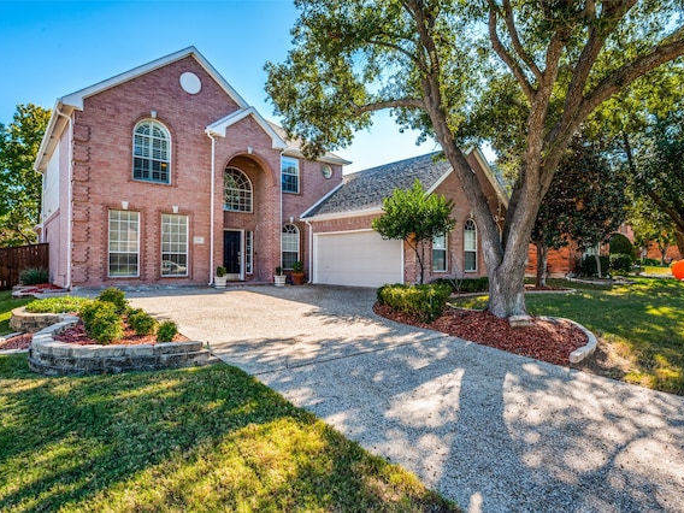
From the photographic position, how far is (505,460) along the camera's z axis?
284 centimetres

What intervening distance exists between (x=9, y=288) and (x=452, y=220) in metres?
18.1

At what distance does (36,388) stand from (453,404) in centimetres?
457

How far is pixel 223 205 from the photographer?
623 inches

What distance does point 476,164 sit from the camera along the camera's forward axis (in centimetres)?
1610

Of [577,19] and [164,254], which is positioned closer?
[577,19]

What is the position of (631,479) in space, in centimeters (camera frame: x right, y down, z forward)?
(205, 159, 267)

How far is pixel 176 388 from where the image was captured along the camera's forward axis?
398 centimetres

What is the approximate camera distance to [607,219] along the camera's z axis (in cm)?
1454

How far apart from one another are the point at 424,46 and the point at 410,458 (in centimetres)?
828

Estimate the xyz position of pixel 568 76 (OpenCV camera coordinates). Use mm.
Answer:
(5605, -4456, 9274)

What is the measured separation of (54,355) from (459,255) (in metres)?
14.4

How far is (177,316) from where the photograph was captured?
831cm

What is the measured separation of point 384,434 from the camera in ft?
10.4

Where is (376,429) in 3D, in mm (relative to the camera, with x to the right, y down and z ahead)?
(298, 1519, 3248)

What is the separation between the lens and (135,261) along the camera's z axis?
13475 millimetres

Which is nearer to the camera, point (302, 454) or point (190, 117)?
point (302, 454)

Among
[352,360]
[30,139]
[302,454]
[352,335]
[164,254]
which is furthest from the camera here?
[30,139]

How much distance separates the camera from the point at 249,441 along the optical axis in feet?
9.57

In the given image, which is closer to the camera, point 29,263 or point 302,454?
point 302,454

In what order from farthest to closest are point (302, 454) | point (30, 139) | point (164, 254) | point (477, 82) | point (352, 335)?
point (30, 139) > point (164, 254) > point (477, 82) > point (352, 335) > point (302, 454)

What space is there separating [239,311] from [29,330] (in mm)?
4084

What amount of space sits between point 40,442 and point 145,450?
0.92 meters
